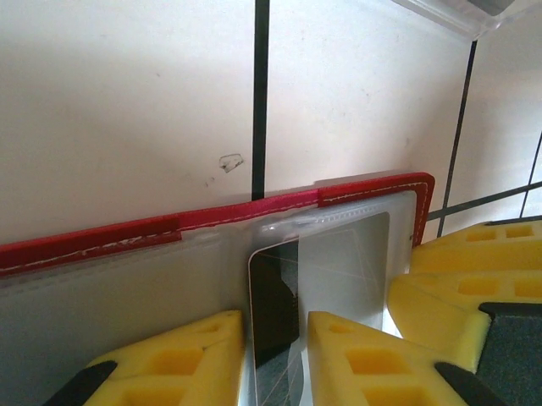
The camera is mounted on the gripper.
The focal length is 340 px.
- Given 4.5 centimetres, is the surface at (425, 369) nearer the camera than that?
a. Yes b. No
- b
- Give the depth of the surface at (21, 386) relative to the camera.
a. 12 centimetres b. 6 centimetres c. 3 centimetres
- b
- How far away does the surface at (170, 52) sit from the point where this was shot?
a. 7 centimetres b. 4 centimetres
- a
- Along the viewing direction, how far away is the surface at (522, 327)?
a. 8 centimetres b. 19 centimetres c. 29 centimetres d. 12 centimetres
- a
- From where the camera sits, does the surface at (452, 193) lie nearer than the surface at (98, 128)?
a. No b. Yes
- a
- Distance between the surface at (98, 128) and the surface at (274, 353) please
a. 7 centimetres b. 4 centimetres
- a
